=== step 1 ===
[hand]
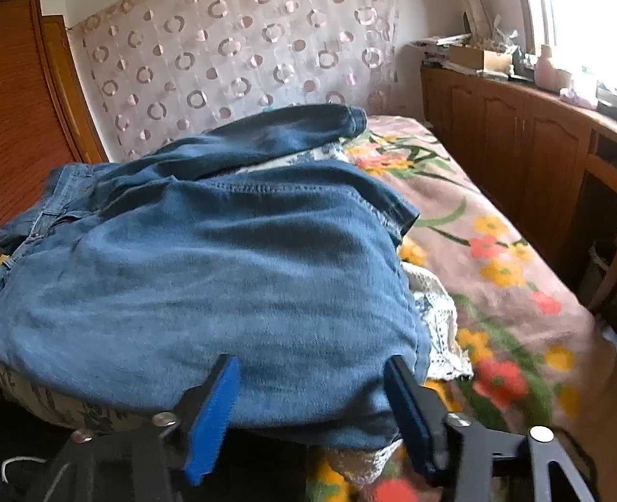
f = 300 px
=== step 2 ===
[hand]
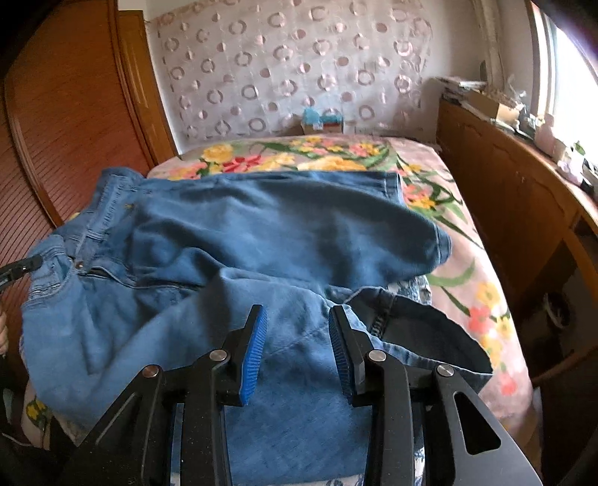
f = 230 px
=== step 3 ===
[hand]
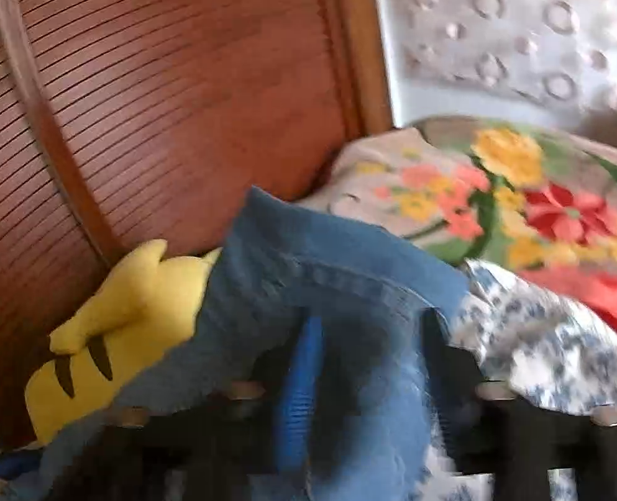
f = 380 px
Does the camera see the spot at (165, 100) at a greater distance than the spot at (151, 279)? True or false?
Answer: True.
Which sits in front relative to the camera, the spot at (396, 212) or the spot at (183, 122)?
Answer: The spot at (396, 212), by the look of it.
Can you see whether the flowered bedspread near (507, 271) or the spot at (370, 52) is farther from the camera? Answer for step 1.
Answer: The spot at (370, 52), I'd say.
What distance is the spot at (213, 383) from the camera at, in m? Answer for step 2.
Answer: Roughly 0.06 meters from the viewpoint.
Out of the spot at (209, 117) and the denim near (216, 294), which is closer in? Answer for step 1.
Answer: That's the denim near (216, 294).
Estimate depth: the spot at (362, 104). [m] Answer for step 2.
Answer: That's 1.49 meters.
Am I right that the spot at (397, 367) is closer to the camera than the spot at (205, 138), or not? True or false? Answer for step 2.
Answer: True.
